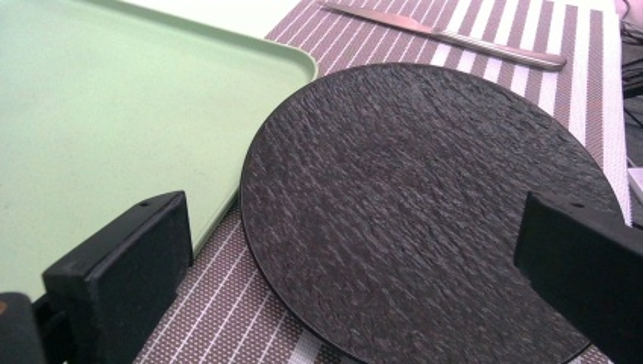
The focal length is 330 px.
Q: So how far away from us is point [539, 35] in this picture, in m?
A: Approximately 0.313 m
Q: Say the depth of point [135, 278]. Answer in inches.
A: Approximately 2.6 in
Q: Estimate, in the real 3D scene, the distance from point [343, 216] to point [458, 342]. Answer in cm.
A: Approximately 8.1 cm
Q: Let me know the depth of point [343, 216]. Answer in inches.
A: Approximately 7.3 in
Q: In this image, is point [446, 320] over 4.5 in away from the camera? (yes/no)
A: Yes
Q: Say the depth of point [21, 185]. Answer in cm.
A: Approximately 21.4 cm
